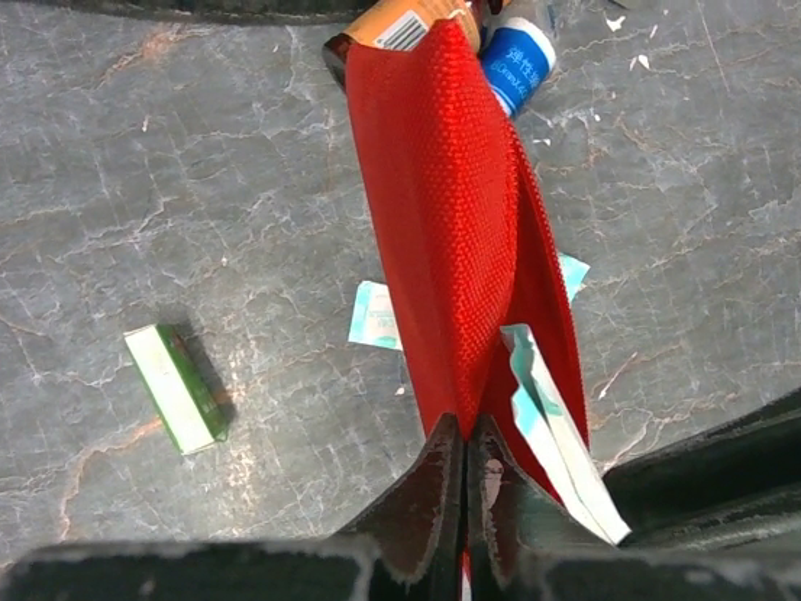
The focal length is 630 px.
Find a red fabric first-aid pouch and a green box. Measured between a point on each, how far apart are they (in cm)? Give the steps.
Red fabric first-aid pouch: at (454, 199), depth ≈ 10.3 cm
Green box: at (190, 412), depth ≈ 27.0 cm
Difference across the image ≈ 13.0 cm
Depth difference = 27.0 − 10.3 = 16.7 cm
Distance = √(difference across the image² + depth difference²) = √(13.0² + 16.7²) = 21.2 cm
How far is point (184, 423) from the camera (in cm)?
27.0
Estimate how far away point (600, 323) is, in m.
0.343
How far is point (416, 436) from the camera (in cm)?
32.5
